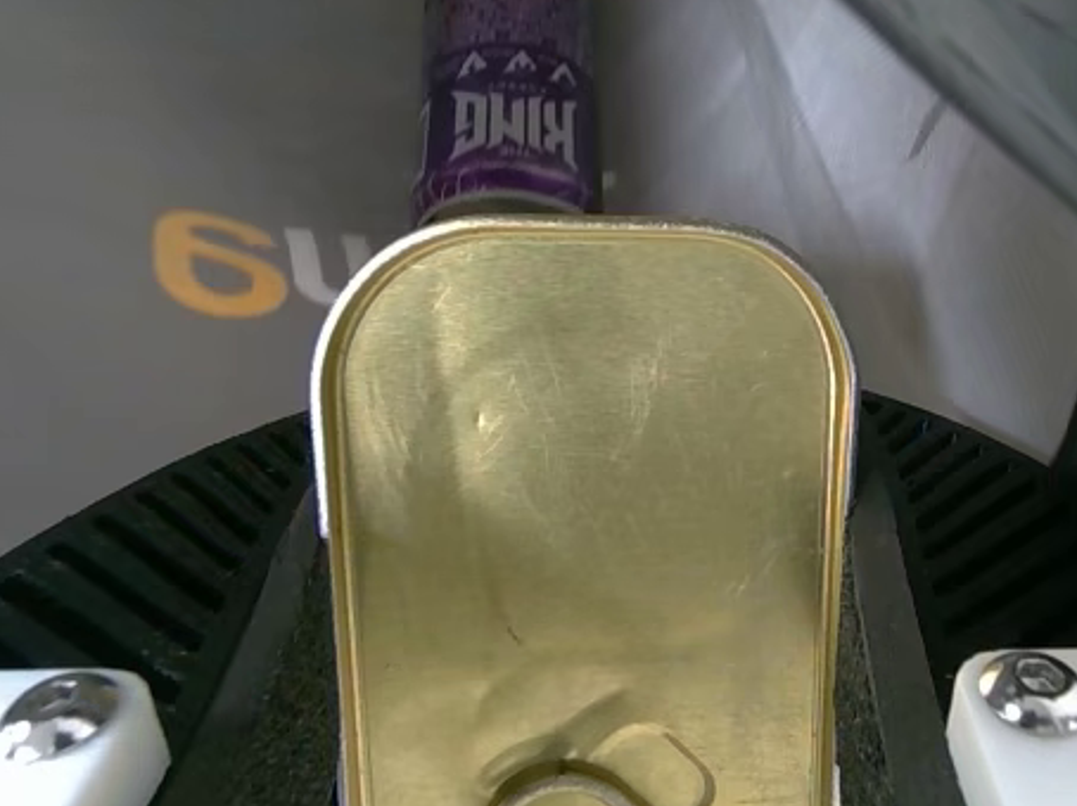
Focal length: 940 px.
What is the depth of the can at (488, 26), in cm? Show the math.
True span ~ 5.0 cm
Edges: (428, 26), (587, 26)
Span in the image = 587 - 428 = 159 px
Distance = focal length * true span / span in the image = 940 * 5.0 / 159 = 29.6 cm
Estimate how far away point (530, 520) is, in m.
0.097
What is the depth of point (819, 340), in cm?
9.7
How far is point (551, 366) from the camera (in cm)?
9.5
